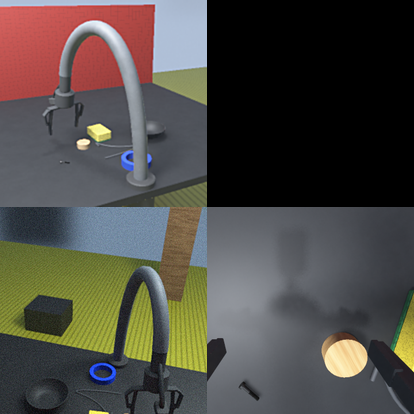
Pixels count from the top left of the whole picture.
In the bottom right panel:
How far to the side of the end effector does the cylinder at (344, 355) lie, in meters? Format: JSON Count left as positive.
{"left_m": -0.057}
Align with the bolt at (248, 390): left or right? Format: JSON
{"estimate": "left"}
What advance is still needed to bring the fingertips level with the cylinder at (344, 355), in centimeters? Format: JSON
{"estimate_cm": 4.5}
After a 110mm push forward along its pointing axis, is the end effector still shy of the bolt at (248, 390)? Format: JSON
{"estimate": false}
